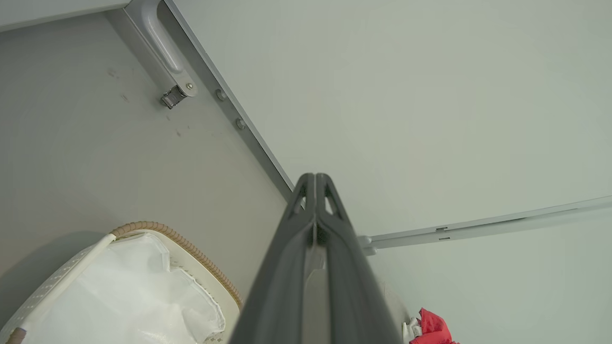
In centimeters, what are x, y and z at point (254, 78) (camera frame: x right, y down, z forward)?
(-13.3, -24.3, 66.0)

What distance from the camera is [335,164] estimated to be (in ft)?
2.54

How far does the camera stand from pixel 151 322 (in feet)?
1.36

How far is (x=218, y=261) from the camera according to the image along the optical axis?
2.028ft

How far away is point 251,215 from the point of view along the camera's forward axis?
0.77 m

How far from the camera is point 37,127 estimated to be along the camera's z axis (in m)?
0.38

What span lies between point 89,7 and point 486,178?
93.3 centimetres

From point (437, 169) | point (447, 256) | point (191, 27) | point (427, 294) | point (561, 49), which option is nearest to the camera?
point (561, 49)

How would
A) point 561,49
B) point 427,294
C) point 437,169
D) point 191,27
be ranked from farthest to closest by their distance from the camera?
point 427,294
point 437,169
point 191,27
point 561,49

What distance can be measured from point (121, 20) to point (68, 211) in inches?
16.51

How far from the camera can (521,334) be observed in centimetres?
111.8

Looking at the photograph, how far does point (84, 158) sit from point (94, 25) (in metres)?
0.28

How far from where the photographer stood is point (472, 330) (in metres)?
1.18

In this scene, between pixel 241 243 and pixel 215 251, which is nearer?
pixel 215 251

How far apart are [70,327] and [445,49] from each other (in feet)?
2.60

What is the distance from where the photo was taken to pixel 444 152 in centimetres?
67.6

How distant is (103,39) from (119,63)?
0.05 m

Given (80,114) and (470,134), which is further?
(470,134)

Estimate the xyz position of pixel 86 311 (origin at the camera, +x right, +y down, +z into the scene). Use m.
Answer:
(-0.299, 0.191, 0.338)

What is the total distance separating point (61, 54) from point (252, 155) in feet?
1.68

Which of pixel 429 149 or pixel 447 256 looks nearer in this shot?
pixel 429 149

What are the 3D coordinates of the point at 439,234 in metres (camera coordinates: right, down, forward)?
(0.454, 0.210, 0.862)

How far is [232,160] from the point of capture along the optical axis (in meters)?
0.76
